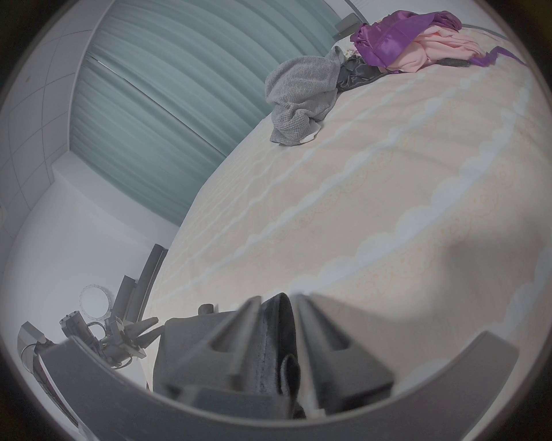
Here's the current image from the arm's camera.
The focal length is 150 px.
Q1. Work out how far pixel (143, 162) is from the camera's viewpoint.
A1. Maybe 4.7 ft.

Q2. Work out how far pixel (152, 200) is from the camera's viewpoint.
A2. Maybe 6.1 ft.

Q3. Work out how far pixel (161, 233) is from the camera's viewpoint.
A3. Maybe 6.7 ft.

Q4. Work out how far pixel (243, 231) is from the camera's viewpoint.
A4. Maybe 0.7 ft.

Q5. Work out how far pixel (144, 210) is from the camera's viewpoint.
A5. Maybe 6.3 ft.

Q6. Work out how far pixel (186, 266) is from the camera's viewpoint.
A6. Maybe 1.1 ft.

